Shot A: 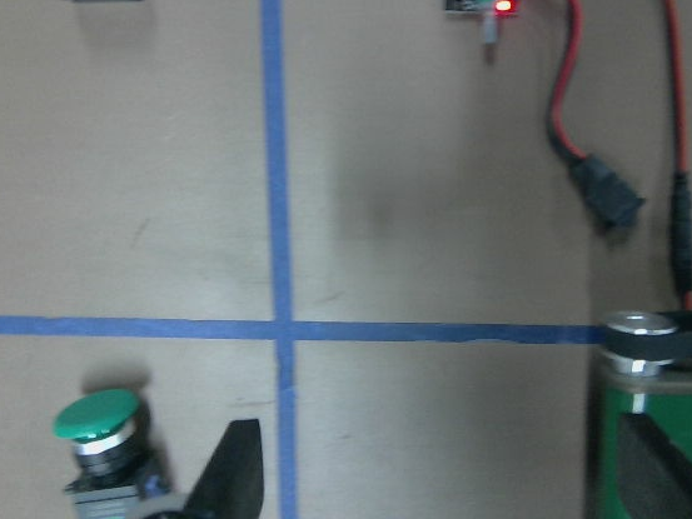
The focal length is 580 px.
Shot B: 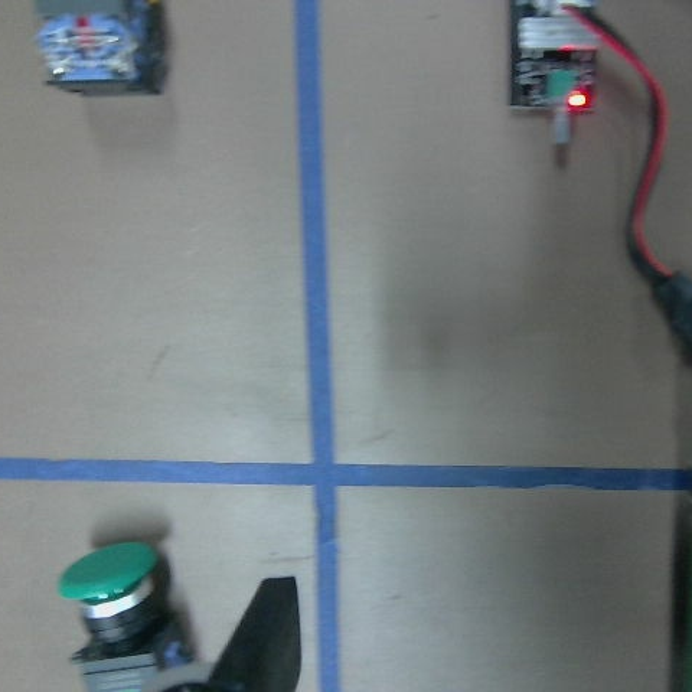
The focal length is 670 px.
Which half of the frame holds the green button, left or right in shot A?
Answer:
left
